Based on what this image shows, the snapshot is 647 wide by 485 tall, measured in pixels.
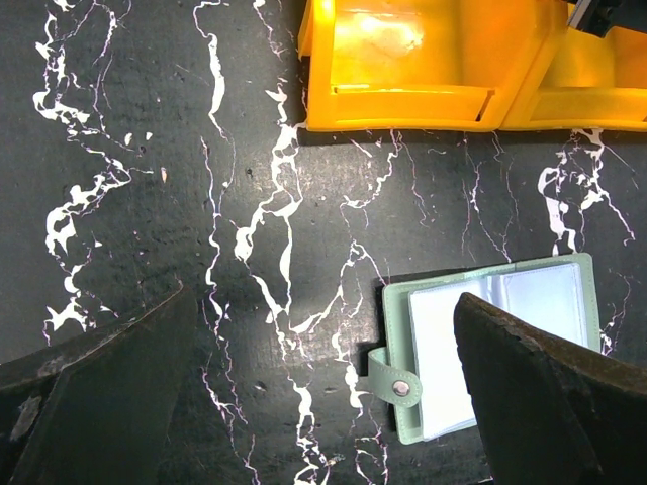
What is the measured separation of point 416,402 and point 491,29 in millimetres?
221

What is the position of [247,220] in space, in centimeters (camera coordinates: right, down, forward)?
(-4.7, -1.4, 27.3)

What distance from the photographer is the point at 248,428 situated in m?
0.274

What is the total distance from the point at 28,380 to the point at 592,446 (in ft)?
0.310

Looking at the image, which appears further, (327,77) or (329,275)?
(329,275)

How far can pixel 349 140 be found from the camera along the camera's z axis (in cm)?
28.3

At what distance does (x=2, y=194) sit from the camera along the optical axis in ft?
0.819

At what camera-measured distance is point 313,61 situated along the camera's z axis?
0.217 metres

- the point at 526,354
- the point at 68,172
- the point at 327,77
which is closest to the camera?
the point at 526,354

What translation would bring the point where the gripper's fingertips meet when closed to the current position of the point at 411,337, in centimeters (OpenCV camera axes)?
(5.6, 4.1, 12.5)

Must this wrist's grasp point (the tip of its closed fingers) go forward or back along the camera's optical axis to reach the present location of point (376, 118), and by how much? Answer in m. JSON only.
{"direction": "forward", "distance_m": 0.102}

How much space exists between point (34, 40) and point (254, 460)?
283mm

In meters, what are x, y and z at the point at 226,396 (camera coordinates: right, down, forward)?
(-0.060, 0.096, 0.272)

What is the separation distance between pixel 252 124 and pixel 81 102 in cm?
9.9

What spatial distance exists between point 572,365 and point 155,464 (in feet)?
0.347

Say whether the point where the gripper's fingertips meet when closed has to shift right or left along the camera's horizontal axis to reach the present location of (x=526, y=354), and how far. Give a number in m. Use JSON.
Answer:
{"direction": "right", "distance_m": 0.045}

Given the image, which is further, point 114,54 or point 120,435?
point 114,54

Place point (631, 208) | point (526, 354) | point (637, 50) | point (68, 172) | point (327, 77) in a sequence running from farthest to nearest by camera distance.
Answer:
point (631, 208)
point (637, 50)
point (68, 172)
point (327, 77)
point (526, 354)

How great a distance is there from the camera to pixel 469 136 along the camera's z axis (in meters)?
0.297

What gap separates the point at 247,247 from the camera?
273 millimetres

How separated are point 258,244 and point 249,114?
81 mm

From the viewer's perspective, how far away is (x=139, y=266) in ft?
0.861

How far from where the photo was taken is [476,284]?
11.32 inches

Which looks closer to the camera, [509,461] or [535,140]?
[509,461]

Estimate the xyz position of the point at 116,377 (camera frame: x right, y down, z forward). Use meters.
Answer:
(-0.045, 0.030, 0.096)

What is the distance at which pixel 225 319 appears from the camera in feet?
0.889

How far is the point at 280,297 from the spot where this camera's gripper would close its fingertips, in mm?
131
